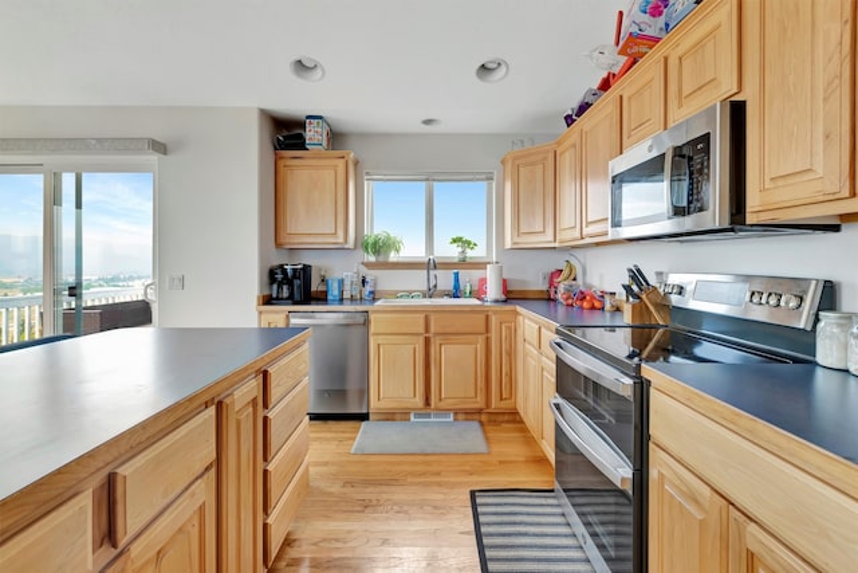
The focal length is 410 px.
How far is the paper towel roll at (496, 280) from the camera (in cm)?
332.3
